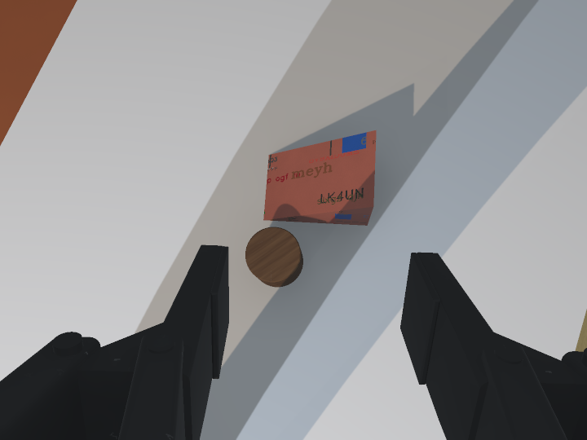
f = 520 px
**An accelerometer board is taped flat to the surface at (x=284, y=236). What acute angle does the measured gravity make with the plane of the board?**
90 deg.

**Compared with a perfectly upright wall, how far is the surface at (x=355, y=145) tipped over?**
54 deg.

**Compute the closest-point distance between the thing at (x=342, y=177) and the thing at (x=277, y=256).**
1 cm.

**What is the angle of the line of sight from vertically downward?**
13 deg.

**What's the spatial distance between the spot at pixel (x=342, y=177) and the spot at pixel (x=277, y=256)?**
7 cm.

